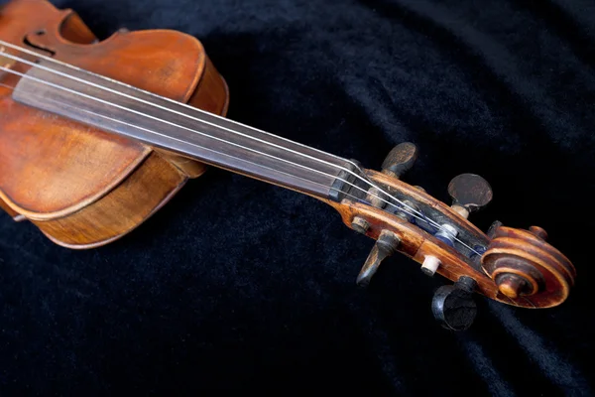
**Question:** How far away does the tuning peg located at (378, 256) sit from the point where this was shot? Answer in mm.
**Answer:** 457 mm

